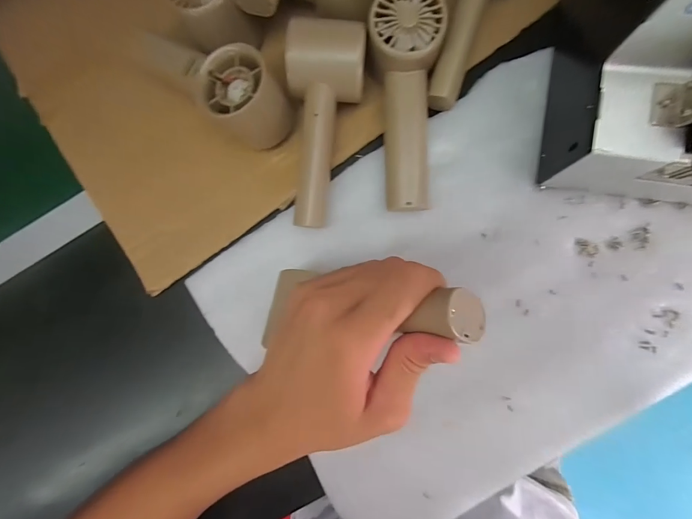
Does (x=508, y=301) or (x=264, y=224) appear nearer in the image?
(x=508, y=301)

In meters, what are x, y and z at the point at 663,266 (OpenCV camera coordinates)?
(0.242, 0.005, 0.263)

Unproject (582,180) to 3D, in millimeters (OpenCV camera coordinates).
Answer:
(184, -62, 267)

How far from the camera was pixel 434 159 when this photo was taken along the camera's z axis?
11.27 inches

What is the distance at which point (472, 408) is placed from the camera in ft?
0.907

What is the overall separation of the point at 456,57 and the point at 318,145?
0.126 m

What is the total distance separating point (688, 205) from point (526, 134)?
13.1cm

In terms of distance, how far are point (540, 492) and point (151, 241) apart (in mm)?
473

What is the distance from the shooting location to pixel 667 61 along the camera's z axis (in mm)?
200

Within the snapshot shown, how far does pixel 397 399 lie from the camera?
0.567 feet

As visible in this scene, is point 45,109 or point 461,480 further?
point 45,109

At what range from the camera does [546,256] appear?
0.270 metres

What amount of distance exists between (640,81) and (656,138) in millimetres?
34

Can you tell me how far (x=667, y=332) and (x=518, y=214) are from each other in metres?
0.139

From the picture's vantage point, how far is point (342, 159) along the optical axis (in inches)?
11.71

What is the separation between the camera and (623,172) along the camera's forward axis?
262mm

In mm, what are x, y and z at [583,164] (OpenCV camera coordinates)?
(182, -73, 263)

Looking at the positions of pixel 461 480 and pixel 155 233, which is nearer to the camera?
pixel 461 480

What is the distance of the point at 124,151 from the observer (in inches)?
12.14

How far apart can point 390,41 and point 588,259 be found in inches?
8.71

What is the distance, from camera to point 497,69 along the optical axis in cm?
28.5
